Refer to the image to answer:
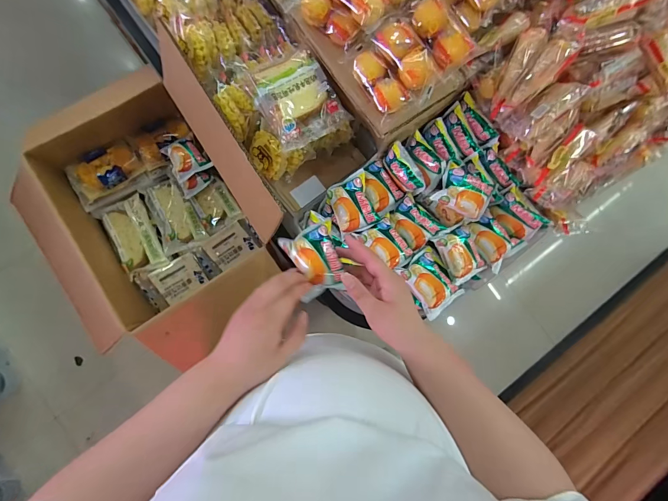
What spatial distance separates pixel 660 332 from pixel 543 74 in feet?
4.229

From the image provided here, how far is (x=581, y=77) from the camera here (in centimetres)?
54.9

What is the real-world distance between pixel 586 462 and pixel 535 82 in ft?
3.335

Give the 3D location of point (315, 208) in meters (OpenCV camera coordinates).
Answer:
(-0.035, -0.079, 0.636)

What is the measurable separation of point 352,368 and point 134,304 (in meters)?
0.534

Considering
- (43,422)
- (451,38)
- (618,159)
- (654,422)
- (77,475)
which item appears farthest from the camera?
(43,422)

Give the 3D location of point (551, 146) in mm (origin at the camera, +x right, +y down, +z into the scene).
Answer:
(355, -169, 548)

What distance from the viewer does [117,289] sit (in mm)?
684

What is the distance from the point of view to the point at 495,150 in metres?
0.584

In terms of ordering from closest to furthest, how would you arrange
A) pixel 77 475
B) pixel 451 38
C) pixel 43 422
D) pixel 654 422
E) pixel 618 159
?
pixel 77 475, pixel 451 38, pixel 618 159, pixel 654 422, pixel 43 422

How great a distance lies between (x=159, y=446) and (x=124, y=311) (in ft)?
1.319

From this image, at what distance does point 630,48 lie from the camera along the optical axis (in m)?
0.508

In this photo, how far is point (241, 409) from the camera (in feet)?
1.193

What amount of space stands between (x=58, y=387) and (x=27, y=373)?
0.159m

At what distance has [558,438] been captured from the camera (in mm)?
1041

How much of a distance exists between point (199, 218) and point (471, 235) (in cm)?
59.7

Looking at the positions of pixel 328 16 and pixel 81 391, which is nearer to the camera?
pixel 328 16

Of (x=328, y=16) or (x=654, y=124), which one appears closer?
(x=328, y=16)

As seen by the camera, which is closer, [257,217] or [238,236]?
[257,217]

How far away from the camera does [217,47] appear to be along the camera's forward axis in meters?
0.613

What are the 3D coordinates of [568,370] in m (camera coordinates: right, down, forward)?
(0.863, 0.443, 1.236)

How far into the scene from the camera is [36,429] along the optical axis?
1.260 metres

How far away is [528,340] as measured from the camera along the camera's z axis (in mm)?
1648
